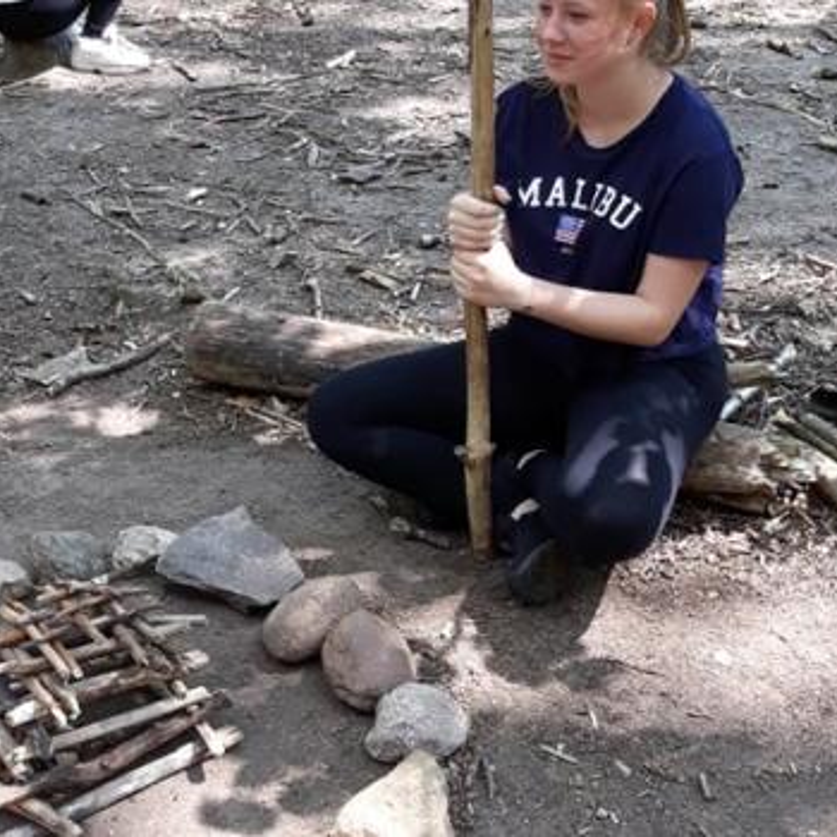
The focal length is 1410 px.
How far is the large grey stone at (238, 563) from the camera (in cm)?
330.9
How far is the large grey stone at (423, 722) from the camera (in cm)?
281.1
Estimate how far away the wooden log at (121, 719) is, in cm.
279.3
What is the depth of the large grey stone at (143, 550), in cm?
343.0
